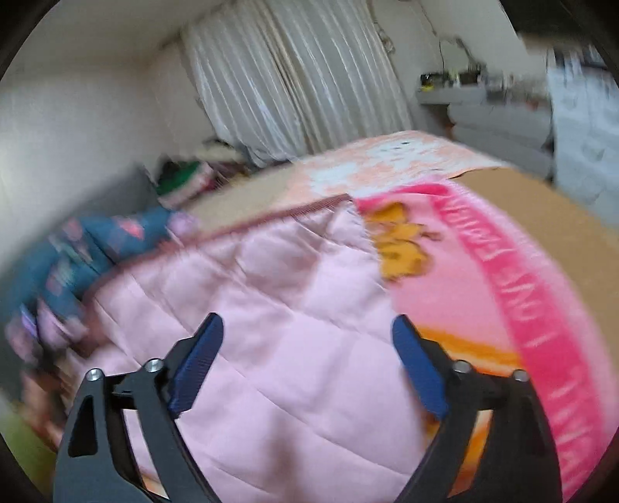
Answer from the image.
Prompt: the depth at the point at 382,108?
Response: 83.5 inches

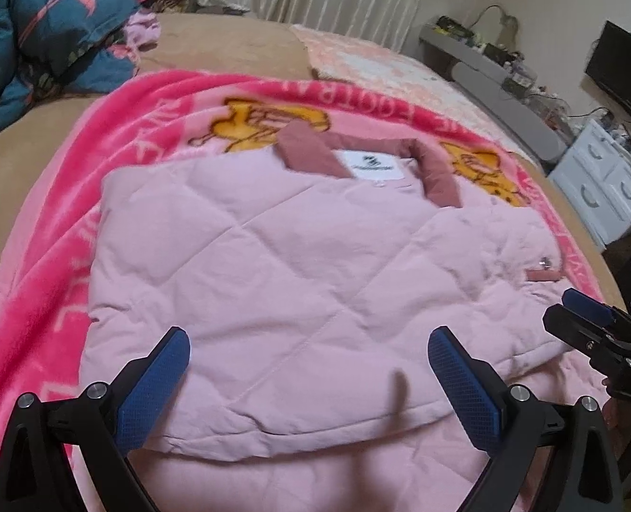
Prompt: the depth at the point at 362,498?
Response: 4.8 inches

